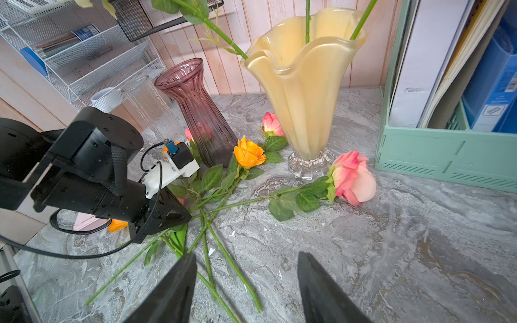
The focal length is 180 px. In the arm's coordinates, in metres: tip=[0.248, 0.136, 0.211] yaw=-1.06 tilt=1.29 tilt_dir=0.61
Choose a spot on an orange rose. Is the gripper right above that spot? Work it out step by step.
Orange rose: at (248, 151)
Where the gripper would land: (299, 321)
Gap right in the image ≈ -0.049 m
Gap up in the image ≈ 0.245 m
Image right, in the arm's axes = (cos(yaw), sin(yaw)) = (cos(-1.06), sin(-1.06)) = (0.489, -0.872)
Image up, in the arm's axes = (-sin(yaw), cos(yaw)) = (0.872, 0.489)
Move = gap right * image right + gap up * image up = -0.049 * (0.489, -0.872) + 0.245 * (0.872, 0.489) = (0.190, 0.163) m
Target = tip + move = (0.248, 0.136) + (0.190, 0.163) = (0.438, 0.299) m
Length of the move = sqrt(0.190^2 + 0.163^2) = 0.250 m
Lined up (within 0.02 m)? 0.250 >= 0.02, so no
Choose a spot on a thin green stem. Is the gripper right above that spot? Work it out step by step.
Thin green stem: at (307, 21)
Where the gripper would land: (299, 321)
Gap right in the image ≈ 0.096 m
Gap up in the image ≈ 0.283 m
Image right, in the arm's axes = (cos(yaw), sin(yaw)) = (cos(-1.06), sin(-1.06)) = (0.489, -0.872)
Image up, in the arm's axes = (-sin(yaw), cos(yaw)) = (0.872, 0.489)
Move = gap right * image right + gap up * image up = 0.096 * (0.489, -0.872) + 0.283 * (0.872, 0.489) = (0.294, 0.055) m
Target = tip + move = (0.248, 0.136) + (0.294, 0.055) = (0.542, 0.191) m
Length of the move = sqrt(0.294^2 + 0.055^2) = 0.299 m
Lined up (within 0.02 m)? 0.299 >= 0.02, so no
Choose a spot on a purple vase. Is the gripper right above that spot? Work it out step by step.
Purple vase: at (180, 82)
Where the gripper would land: (299, 321)
Gap right in the image ≈ -0.120 m
Gap up in the image ≈ 0.271 m
Image right, in the arm's axes = (cos(yaw), sin(yaw)) = (cos(-1.06), sin(-1.06)) = (0.489, -0.872)
Image up, in the arm's axes = (-sin(yaw), cos(yaw)) = (0.872, 0.489)
Move = gap right * image right + gap up * image up = -0.120 * (0.489, -0.872) + 0.271 * (0.872, 0.489) = (0.178, 0.237) m
Target = tip + move = (0.248, 0.136) + (0.178, 0.237) = (0.426, 0.373) m
Length of the move = sqrt(0.178^2 + 0.237^2) = 0.296 m
Lined up (within 0.02 m)? 0.296 >= 0.02, so no
